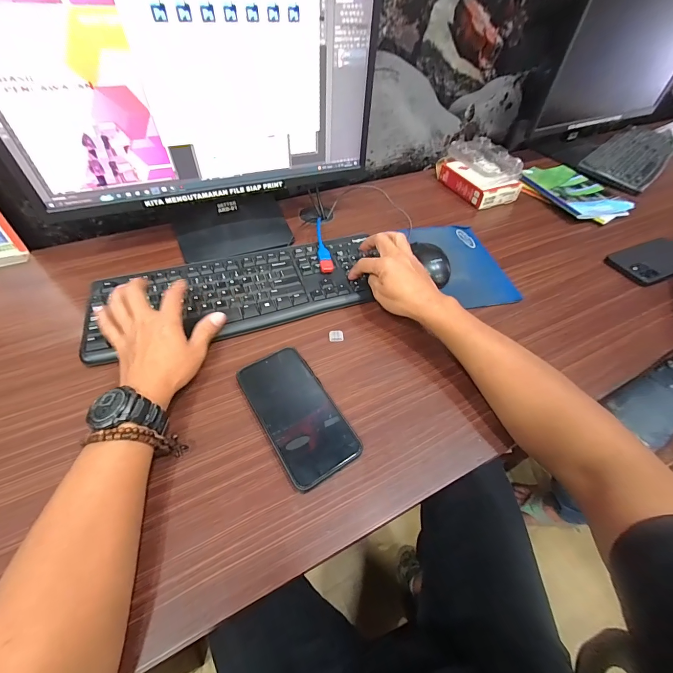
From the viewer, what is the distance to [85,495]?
0.247 m

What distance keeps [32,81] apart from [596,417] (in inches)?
27.08

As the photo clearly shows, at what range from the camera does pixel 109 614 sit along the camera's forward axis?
0.739 ft

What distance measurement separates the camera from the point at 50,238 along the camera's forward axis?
0.568 metres

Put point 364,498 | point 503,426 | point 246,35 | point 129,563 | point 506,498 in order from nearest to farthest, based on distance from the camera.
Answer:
point 129,563 → point 364,498 → point 503,426 → point 246,35 → point 506,498

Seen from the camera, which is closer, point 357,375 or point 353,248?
point 357,375

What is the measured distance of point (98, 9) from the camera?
342 mm

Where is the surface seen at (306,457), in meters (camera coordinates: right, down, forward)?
(-0.030, 0.124, 0.331)

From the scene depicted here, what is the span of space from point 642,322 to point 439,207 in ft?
1.408

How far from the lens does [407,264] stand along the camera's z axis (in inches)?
16.60

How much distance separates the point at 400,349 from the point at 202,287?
29.5 cm

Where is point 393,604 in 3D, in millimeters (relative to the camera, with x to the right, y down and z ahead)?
(149, 700, 846)

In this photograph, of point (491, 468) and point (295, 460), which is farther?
point (491, 468)

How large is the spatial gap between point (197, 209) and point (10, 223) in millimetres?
277

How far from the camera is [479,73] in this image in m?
0.709

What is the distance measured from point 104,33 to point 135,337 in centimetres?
33.4

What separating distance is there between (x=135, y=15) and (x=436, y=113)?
1.976 feet

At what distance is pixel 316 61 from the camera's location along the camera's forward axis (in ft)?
1.477

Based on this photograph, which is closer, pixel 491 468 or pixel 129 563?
pixel 129 563

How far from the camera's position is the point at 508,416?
0.348 m

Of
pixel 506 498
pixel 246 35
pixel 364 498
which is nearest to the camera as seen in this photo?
pixel 364 498

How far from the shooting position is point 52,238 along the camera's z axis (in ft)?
1.877

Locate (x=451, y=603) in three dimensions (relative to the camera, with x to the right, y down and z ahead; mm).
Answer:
(183, 427, 518)
